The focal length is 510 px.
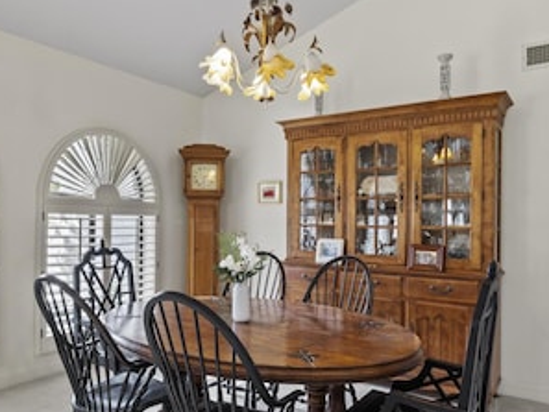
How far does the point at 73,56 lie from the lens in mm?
4144

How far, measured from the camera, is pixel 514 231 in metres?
3.88

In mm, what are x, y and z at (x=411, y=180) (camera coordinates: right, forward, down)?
(1001, 3889, -183)

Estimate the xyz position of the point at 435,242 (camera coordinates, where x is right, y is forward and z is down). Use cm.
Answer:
(116, 381, 28)

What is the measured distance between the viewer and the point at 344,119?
13.7ft

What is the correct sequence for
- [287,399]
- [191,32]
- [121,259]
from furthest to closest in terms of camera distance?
[191,32] > [121,259] > [287,399]

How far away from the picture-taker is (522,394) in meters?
3.80

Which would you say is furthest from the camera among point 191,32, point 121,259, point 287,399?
point 191,32

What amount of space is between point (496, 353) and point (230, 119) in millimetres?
3218

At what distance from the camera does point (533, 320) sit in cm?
380

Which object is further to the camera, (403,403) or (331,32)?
(331,32)

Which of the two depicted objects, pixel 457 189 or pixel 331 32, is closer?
pixel 457 189

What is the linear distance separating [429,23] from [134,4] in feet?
7.63

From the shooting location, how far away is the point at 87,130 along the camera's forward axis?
4.24m

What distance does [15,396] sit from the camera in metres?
3.47

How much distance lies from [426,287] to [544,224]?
947 millimetres

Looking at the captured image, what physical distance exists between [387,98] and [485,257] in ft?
5.17

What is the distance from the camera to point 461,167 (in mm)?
3758

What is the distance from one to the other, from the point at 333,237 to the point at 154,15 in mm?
2264

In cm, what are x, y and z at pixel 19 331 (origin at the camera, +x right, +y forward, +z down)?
(-195, 373, 96)

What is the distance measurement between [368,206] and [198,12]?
205 centimetres

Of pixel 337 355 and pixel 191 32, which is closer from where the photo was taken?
pixel 337 355

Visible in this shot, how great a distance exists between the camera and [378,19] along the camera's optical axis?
4495 mm
